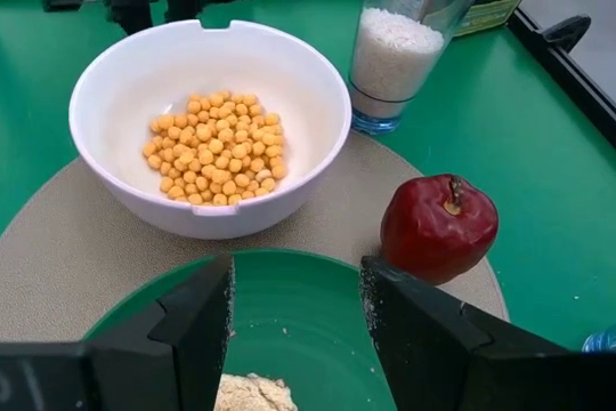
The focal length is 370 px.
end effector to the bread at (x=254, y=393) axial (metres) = 0.057
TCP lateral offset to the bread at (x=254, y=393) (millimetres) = 16 to the left
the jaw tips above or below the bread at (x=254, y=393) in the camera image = above
